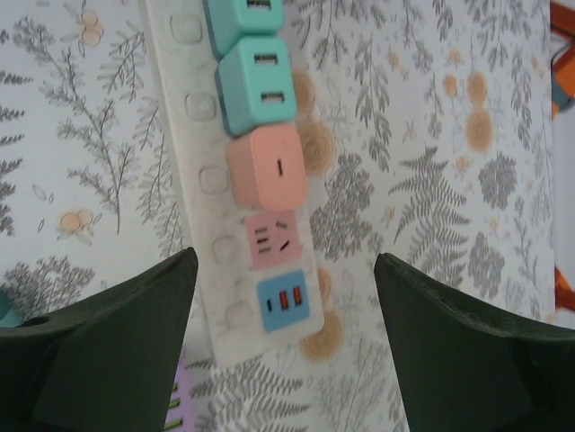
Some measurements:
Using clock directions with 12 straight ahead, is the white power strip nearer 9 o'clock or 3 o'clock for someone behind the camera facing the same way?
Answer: 9 o'clock
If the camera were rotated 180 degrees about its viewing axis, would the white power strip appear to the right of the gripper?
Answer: yes
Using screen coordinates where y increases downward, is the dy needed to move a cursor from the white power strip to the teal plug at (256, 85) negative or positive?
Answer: negative
